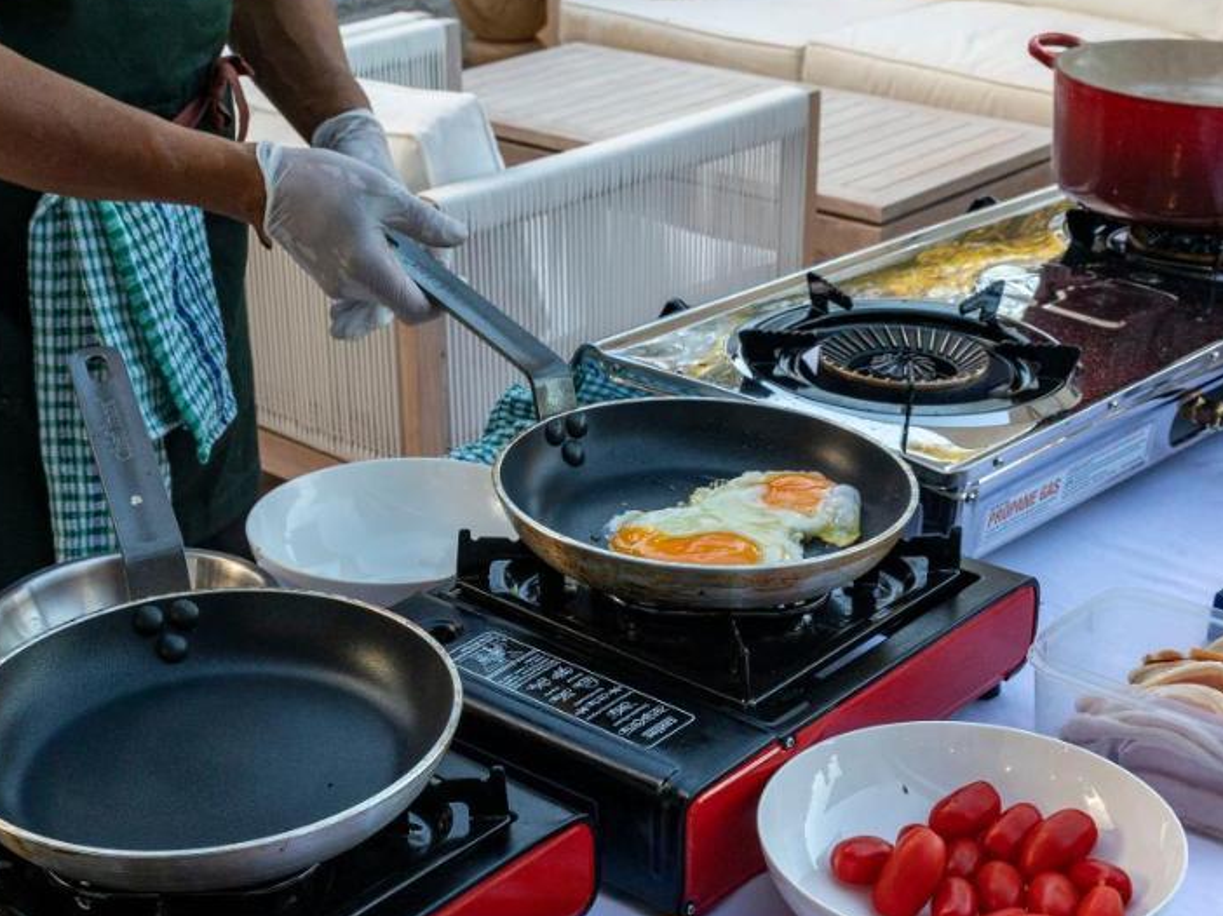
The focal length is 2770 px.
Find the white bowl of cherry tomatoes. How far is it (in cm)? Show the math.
Location: (972, 855)
Endpoints: (762, 829), (1176, 878)
Size in pixels = √((1176 − 762)² + (878 − 829)²) = 417 px
Actual size ≈ 21.9 cm
Depth = focal length × actual size ÷ size in pixels = 2770 × 21.9 ÷ 417 = 145.5 cm
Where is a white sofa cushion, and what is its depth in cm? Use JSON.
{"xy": [729, 21], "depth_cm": 463.6}
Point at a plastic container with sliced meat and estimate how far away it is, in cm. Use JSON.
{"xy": [1211, 711], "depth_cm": 153.3}
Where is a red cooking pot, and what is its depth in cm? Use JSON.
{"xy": [1202, 131], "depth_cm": 197.6}
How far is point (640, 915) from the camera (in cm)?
149.6
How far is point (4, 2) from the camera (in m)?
1.828
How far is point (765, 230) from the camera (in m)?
3.242
